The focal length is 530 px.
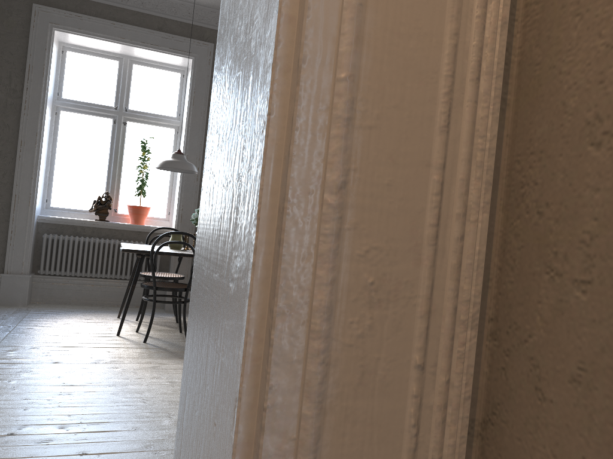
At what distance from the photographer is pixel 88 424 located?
99.1 inches

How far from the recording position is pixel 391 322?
0.46 meters

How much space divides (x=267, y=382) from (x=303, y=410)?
1.5 inches

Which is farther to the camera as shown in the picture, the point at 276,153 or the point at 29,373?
the point at 29,373

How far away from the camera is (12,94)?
17.0 feet

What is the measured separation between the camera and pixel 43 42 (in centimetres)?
524

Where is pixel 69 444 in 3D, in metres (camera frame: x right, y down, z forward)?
(-1.12, 0.93, 2.29)

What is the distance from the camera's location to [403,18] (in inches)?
18.1

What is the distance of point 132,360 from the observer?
367 centimetres

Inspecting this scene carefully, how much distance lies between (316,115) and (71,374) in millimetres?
3360

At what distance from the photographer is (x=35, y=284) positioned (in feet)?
17.9

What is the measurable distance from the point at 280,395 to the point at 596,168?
0.32 meters

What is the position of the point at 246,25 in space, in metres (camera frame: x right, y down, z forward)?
(-0.09, -0.22, 0.58)

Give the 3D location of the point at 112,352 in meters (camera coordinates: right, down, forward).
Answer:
(-1.57, 0.89, 3.83)

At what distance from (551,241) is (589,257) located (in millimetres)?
44

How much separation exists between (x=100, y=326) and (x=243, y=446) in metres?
4.72

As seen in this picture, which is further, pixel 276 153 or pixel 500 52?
pixel 500 52

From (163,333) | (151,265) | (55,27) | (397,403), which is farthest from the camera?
(55,27)

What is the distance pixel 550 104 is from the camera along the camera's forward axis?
0.49 metres

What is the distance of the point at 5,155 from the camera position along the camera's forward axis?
517 cm

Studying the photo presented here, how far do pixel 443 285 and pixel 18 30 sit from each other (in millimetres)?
5994

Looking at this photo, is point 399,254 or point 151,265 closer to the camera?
point 399,254

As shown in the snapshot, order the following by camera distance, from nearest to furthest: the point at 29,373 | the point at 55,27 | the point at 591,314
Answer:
the point at 591,314 → the point at 29,373 → the point at 55,27
